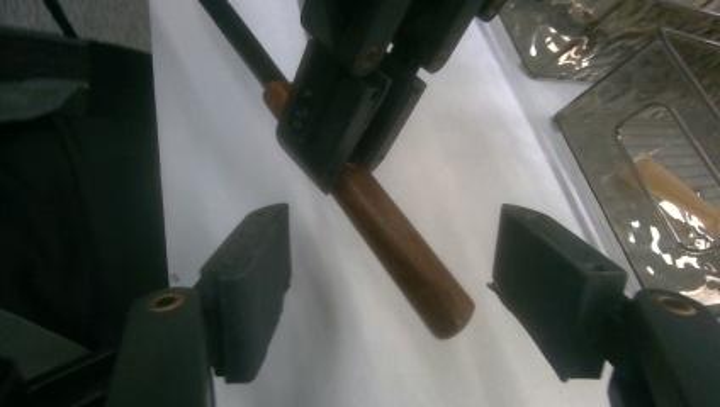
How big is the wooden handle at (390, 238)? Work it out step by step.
True size ≈ 5.6 cm
Edges: (342, 177), (461, 327)
Size in pixels = √((461 − 342)² + (327 − 177)²) = 191 px
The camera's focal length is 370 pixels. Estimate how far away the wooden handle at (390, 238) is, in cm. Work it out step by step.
Distance from the camera = focal length × true size / size in pixels = 370 × 5.6 / 191 = 10.8 cm
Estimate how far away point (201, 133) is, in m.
0.16
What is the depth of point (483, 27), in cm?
28.0
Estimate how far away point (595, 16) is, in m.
0.23
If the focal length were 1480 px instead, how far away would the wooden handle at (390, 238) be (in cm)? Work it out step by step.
Distance from the camera = focal length × true size / size in pixels = 1480 × 5.6 / 191 = 43.4 cm
